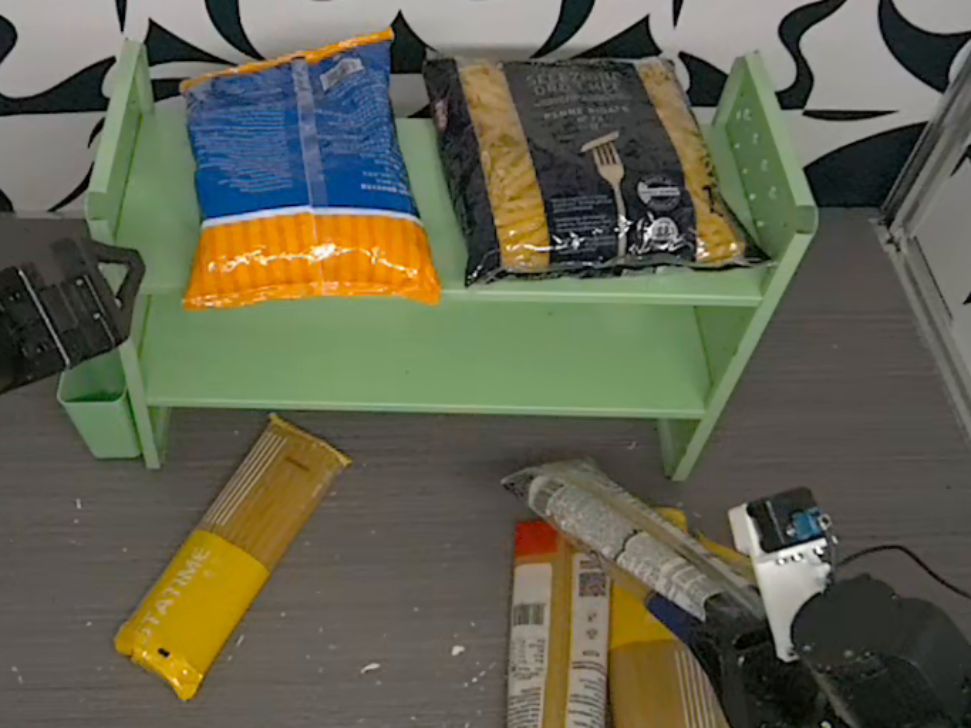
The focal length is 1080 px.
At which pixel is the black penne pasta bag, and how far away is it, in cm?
(590, 165), 80.1 cm
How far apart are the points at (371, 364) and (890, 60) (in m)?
0.66
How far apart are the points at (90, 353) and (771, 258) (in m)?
0.48
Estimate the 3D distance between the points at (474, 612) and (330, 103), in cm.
44.7
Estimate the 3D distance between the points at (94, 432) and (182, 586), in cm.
17.4
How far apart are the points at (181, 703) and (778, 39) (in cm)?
86.3
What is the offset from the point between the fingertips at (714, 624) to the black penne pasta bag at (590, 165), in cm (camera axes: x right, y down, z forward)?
-6.4, -31.9, 8.2
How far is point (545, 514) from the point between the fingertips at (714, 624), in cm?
16.5
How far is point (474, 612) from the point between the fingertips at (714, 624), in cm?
25.2
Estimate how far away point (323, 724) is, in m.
0.87
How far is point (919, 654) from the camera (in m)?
0.48
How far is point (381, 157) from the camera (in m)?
0.81
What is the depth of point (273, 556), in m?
0.95
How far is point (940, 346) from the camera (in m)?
1.18
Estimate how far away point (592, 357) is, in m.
0.95
